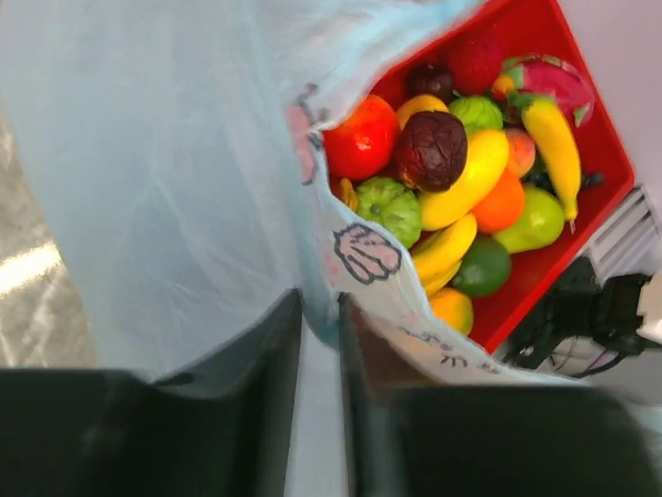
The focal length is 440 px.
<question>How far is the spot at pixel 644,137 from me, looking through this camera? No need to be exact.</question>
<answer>26 in</answer>
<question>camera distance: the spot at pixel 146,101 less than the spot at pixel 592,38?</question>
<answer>yes</answer>
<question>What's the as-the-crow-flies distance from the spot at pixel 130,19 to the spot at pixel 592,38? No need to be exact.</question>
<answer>25 in</answer>
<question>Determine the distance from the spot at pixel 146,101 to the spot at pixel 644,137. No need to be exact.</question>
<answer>28 in</answer>
